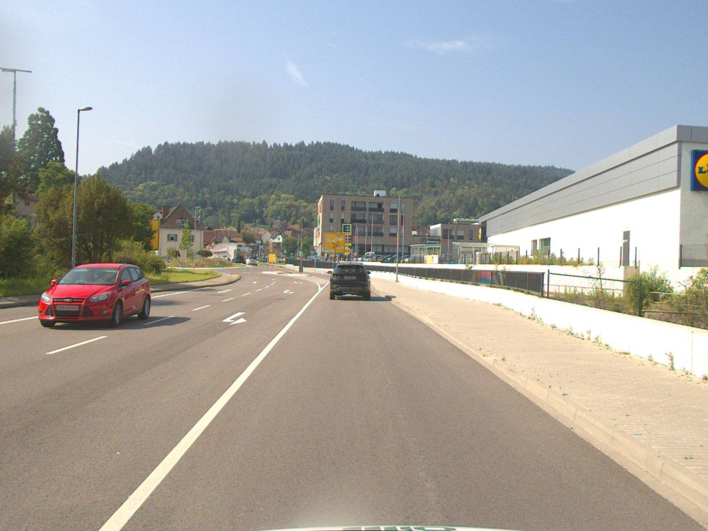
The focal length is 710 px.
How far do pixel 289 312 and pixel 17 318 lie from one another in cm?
840

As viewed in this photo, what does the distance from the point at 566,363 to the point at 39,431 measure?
770cm

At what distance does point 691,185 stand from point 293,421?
34161 millimetres

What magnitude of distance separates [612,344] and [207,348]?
7.68 metres

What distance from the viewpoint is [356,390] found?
915 cm

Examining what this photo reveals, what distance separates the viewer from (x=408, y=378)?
1011 centimetres

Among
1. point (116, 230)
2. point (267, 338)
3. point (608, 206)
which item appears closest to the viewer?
point (267, 338)

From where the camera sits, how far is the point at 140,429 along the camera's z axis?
6.76 meters

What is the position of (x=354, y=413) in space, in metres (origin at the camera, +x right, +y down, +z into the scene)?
(0.01, 1.52, 7.72)

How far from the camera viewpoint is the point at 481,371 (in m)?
10.9

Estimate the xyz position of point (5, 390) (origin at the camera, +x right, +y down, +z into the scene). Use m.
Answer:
(-4.27, 1.46, 8.80)

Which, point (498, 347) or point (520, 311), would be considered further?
point (520, 311)

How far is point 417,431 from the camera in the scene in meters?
6.81

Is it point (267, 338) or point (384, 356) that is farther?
point (267, 338)

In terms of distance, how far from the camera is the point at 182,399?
327 inches

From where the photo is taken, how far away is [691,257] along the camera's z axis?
36.0 metres

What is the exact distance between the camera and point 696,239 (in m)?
36.0

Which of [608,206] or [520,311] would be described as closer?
[520,311]

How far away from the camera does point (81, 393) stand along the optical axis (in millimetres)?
8616

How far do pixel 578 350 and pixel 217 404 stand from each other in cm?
759

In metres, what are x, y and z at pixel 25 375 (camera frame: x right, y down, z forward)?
(-4.62, 1.47, 10.10)

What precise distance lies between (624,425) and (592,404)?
96 cm

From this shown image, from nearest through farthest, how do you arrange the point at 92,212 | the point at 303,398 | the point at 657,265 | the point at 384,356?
the point at 303,398 → the point at 384,356 → the point at 657,265 → the point at 92,212
